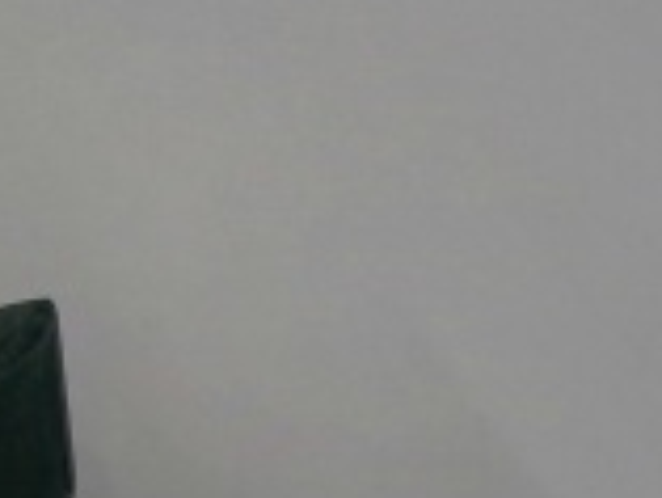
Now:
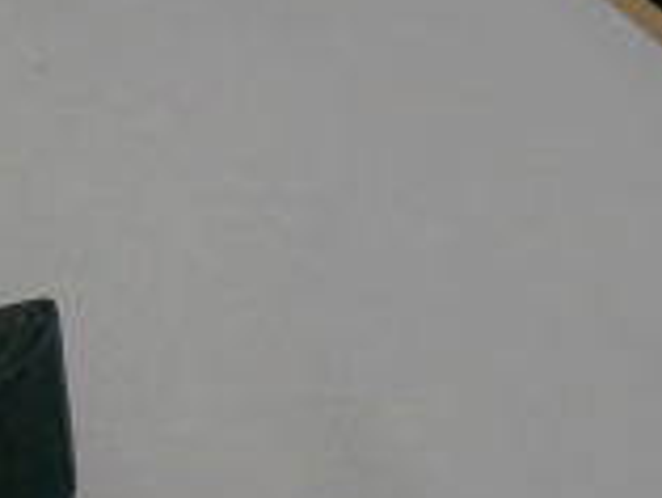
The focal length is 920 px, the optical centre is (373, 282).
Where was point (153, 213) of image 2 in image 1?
[239, 99]
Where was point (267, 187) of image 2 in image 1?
[358, 80]
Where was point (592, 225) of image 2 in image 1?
out of view
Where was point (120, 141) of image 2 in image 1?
[204, 20]
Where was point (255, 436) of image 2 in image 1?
[343, 344]
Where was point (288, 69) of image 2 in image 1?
out of view
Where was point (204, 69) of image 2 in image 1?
out of view
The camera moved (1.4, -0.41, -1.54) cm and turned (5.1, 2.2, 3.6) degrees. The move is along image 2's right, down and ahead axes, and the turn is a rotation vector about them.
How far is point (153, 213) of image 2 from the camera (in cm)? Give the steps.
Match in image 1: (239, 99)
Lens distortion: small
Corrected for the turn = (239, 99) rotated by (-5.1, -2.2, -3.6) degrees = (196, 192)
Disparity in x = 196 - 153 = 43 px
Pixels from centre = 196 - 373 = -177 px
Depth = (focal length * move right - pixels from centre * move ahead) / disparity = (920 * 1.4 - (-177) * (-1.54)) / 43 = (1288 - 272.58) / 43 = 1015.42 / 43 = 23.6 cm
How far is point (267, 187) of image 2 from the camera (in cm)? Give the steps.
Match in image 1: (358, 80)
Lens distortion: small
Corrected for the turn = (358, 80) rotated by (-5.1, -2.2, -3.6) degrees = (313, 167)
Disparity in x = 313 - 267 = 46 px
Pixels from centre = 313 - 373 = -60 px
Depth = (focal length * move right - pixels from centre * move ahead) / disparity = (920 * 1.4 - (-60) * (-1.54)) / 46 = (1288 - 92.4) / 46 = 1195.6 / 46 = 26.0 cm
